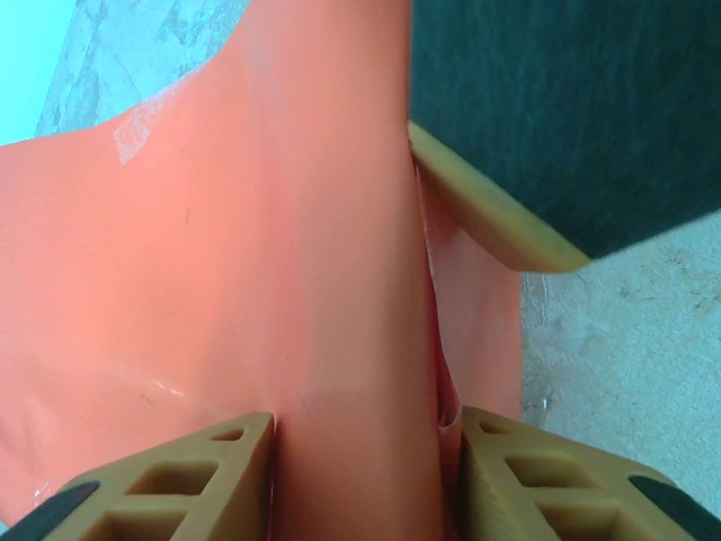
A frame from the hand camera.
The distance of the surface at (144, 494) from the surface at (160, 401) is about 5.4 cm.
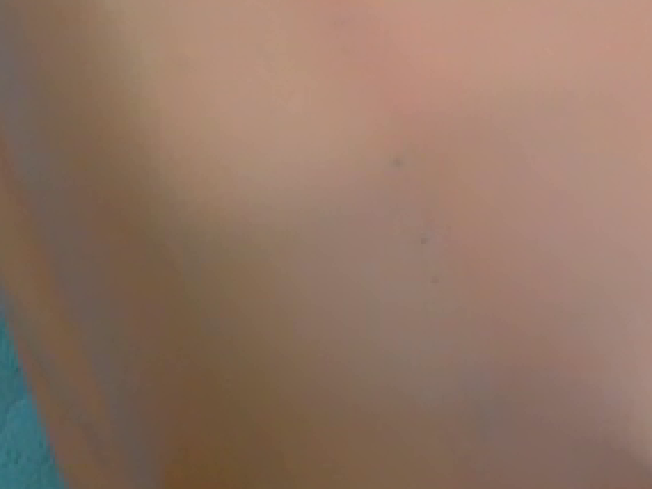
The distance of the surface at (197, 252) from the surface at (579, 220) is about 4.5 cm.
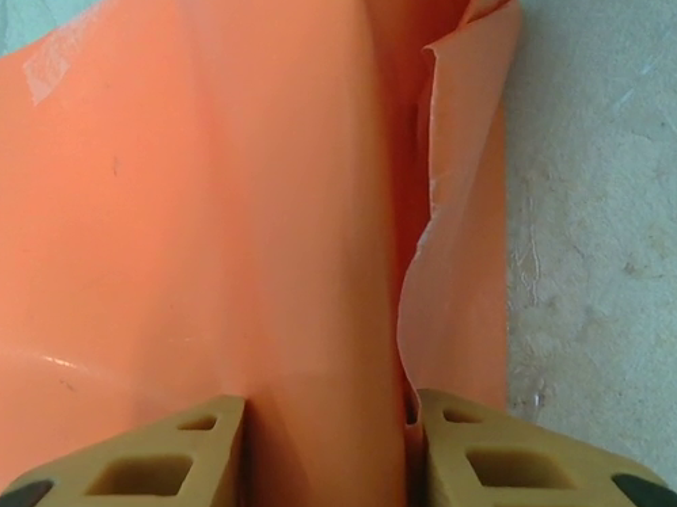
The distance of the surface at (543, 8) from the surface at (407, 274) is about 10.4 cm.
